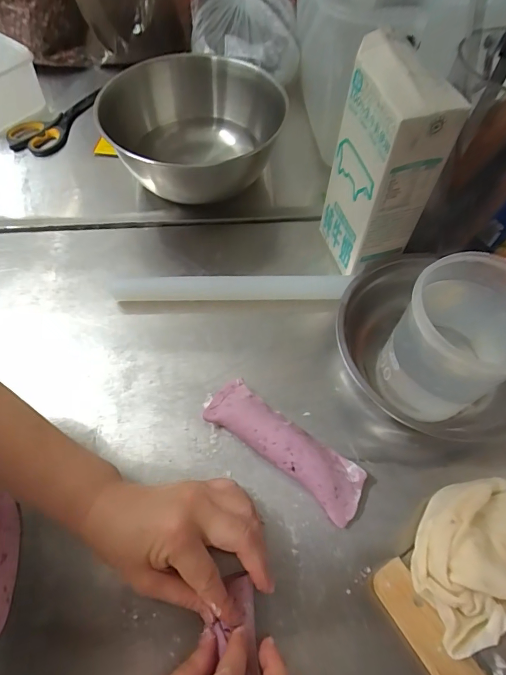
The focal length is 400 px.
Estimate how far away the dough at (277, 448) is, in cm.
35.4
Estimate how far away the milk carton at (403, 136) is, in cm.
38.9
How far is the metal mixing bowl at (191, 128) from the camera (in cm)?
50.6
